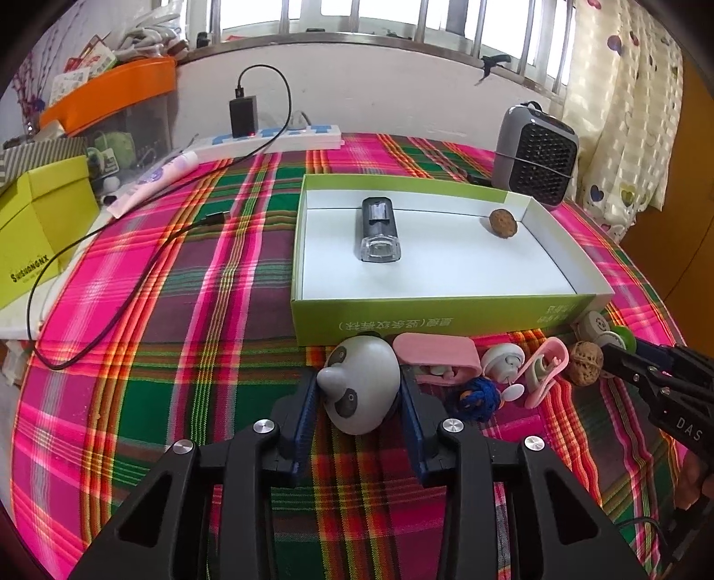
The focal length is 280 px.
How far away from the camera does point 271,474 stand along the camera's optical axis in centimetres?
6.3

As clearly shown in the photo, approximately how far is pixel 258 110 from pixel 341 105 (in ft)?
0.554

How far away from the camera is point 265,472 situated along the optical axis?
0.063 meters

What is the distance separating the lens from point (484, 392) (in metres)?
0.111

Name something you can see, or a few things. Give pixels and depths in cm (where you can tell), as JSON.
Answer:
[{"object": "blue knitted toy", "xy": [480, 397], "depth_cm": 11.0}, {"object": "clear lens", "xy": [381, 248]}, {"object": "green-and-white cardboard box", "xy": [446, 319], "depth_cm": 13.7}, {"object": "plaid-covered tabletop", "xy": [201, 277], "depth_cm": 17.3}, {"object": "brown wrinkled walnut", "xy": [503, 223], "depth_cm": 22.1}]

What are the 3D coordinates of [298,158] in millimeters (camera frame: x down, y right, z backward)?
(-199, -79, -332)

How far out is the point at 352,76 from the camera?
0.409m

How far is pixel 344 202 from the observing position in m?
0.231

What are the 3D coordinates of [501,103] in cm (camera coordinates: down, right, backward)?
(-47.5, 34.3, -45.6)

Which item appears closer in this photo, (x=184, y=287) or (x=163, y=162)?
(x=184, y=287)

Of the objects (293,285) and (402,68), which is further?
(402,68)

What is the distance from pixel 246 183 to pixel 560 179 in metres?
0.387

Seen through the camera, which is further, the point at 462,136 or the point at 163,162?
the point at 462,136

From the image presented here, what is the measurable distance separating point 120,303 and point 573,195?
3.129 feet

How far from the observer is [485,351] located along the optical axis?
0.148 m

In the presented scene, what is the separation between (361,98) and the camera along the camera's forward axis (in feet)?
1.468

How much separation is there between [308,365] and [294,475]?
74 mm

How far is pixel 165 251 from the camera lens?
0.190m
